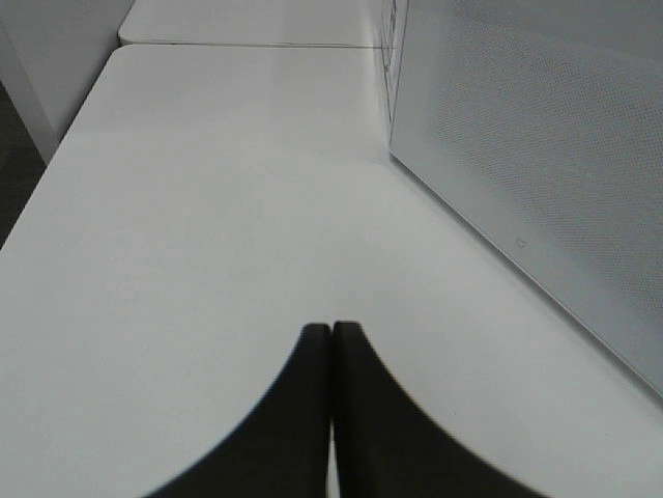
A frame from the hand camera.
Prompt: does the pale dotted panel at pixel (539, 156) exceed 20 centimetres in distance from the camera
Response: Yes

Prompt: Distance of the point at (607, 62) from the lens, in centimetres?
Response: 30 centimetres

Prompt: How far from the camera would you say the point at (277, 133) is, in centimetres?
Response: 58 centimetres

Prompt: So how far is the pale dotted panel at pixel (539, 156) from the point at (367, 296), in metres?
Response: 0.17 metres

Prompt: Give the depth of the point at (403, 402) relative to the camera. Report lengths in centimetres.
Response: 8 centimetres

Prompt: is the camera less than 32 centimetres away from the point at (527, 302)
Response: No

